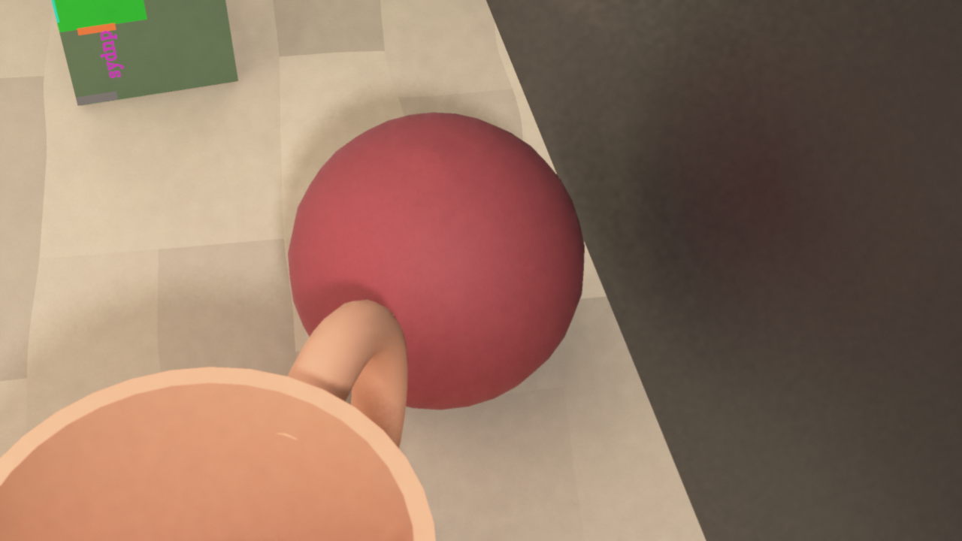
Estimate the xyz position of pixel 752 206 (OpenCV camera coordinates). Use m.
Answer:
(0.041, -0.010, 0.279)

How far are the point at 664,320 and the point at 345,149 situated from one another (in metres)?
0.067

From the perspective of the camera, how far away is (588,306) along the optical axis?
387 mm

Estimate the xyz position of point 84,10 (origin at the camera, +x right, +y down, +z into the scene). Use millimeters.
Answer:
(-87, -57, 408)

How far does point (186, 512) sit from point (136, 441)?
2.2 centimetres

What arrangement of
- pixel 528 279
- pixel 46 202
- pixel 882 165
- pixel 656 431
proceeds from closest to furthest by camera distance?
pixel 882 165
pixel 528 279
pixel 656 431
pixel 46 202

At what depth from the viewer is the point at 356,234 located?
1.095ft

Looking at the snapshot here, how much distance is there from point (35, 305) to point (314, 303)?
7.8 centimetres

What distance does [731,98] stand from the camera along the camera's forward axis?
0.913 ft

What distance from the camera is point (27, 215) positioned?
1.334 feet

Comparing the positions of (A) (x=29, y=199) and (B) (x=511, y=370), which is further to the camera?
(A) (x=29, y=199)

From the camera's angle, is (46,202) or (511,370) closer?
(511,370)

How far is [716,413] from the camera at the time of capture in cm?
32.3

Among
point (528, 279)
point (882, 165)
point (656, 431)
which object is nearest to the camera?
point (882, 165)

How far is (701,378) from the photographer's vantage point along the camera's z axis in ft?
1.077

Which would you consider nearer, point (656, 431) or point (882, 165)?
point (882, 165)

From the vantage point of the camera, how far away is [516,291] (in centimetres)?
33.5

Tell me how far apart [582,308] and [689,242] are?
0.072 metres

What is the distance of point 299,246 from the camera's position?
0.345 metres

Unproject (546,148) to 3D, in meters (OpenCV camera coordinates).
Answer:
(0.015, -0.027, 0.417)

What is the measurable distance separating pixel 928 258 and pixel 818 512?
0.235 feet

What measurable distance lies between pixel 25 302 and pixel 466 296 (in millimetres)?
110

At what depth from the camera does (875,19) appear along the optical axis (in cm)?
21.8
